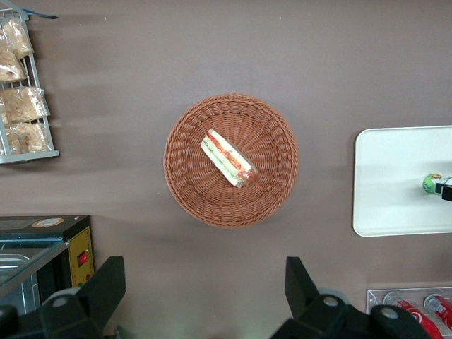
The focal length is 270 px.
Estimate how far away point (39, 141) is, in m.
0.57
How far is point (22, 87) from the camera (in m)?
0.54
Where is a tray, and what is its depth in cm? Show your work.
Location: (396, 176)
Endpoints: (402, 128), (402, 234)
Span in the image = 234 - 128 = 106 px
Physical span ≈ 25.4 cm
Depth = focal length * physical span / span in the image = 270 * 25.4 / 106 = 64.7 cm
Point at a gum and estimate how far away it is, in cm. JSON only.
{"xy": [431, 183], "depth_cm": 61.6}
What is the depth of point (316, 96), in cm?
60.4
